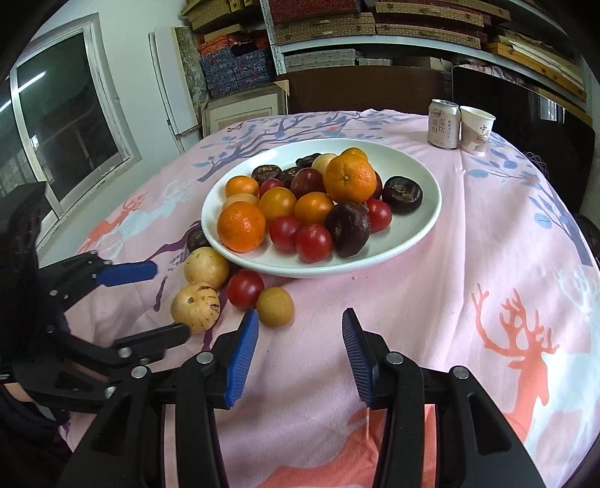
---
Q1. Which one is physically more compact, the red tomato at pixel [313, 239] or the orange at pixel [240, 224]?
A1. the red tomato

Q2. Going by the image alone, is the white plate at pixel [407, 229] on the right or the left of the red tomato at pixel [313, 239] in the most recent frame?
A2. right

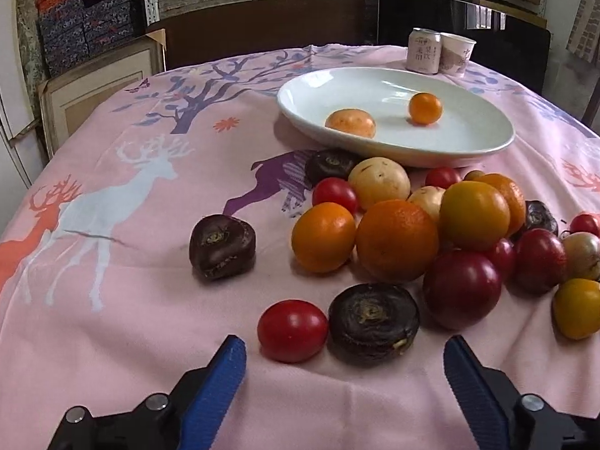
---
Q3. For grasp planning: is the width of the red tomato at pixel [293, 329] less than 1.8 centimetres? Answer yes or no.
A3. no

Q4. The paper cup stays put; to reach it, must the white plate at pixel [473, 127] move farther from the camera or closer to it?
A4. farther

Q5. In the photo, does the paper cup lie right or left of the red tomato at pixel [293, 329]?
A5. right

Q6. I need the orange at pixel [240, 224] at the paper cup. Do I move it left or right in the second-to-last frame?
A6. right

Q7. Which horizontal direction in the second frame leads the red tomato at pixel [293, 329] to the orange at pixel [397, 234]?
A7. right

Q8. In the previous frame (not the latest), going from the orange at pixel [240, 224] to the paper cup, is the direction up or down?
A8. up

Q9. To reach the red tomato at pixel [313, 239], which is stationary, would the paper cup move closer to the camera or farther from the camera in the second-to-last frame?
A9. closer

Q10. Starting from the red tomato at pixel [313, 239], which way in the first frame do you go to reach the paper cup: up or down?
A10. up

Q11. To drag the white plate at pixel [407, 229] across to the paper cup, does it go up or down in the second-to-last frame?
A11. up

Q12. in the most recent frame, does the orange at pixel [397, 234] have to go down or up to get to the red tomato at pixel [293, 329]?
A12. down

